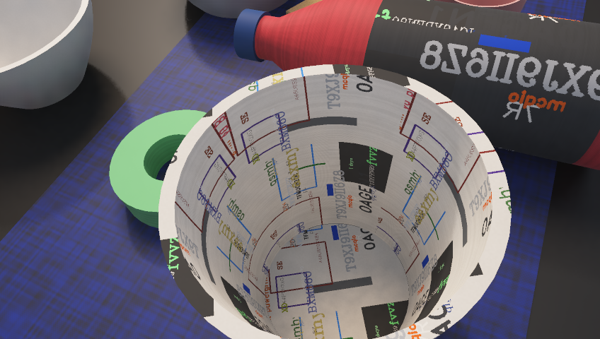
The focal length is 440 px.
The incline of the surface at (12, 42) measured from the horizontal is 56 degrees.
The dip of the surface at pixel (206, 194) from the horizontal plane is 82 degrees.
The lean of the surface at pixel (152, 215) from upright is 1 degree.
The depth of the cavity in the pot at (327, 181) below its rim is 9 cm.
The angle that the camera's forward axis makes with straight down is 35 degrees.
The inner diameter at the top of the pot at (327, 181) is 9 cm.
